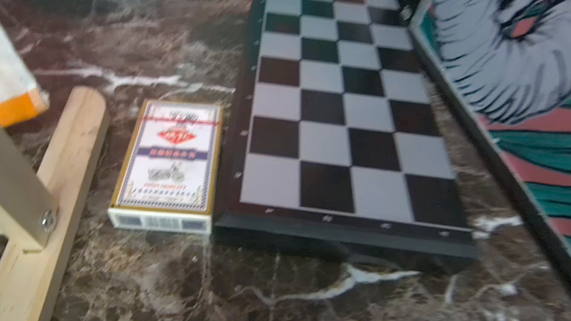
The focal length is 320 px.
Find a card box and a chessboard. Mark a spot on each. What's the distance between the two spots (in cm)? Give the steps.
Card box: at (169, 164), depth ≈ 19.8 cm
Chessboard: at (346, 108), depth ≈ 22.2 cm
Gap in the image plane ≈ 12.4 cm
Depth gap = 22.2 − 19.8 = 2.4 cm
Total distance = √(gap in the image plane² + depth gap²) = √(12.4² + 2.4²) = 12.6 cm
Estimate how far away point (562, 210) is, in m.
0.27
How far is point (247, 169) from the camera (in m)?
0.19
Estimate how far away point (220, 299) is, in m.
0.17
